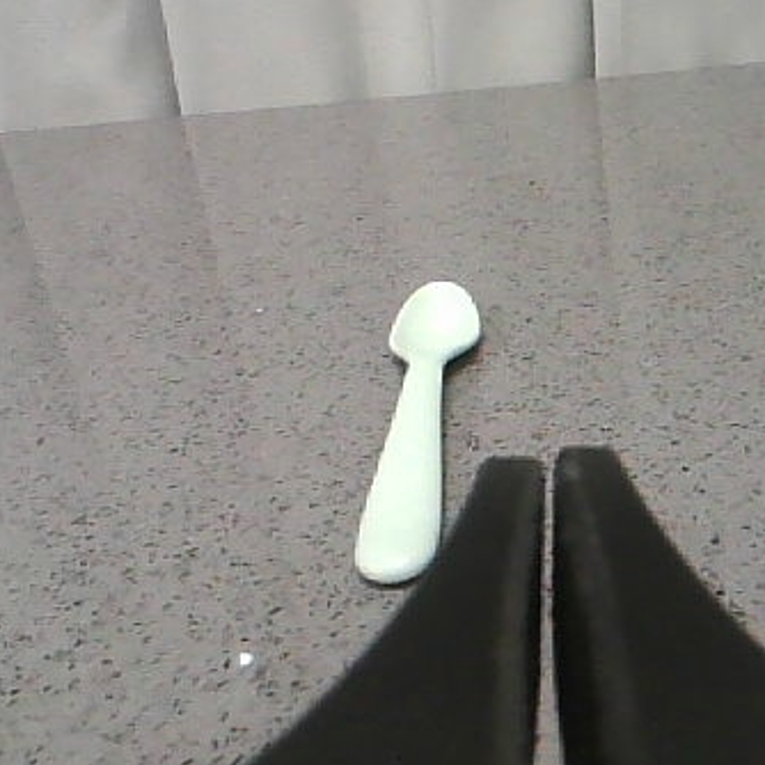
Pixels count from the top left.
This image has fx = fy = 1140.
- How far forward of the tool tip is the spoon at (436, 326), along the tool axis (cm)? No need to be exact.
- Around 27 cm
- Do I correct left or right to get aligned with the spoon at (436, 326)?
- Left
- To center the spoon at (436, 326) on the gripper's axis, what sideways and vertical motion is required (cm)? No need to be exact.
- Left by 3 cm / down by 11 cm
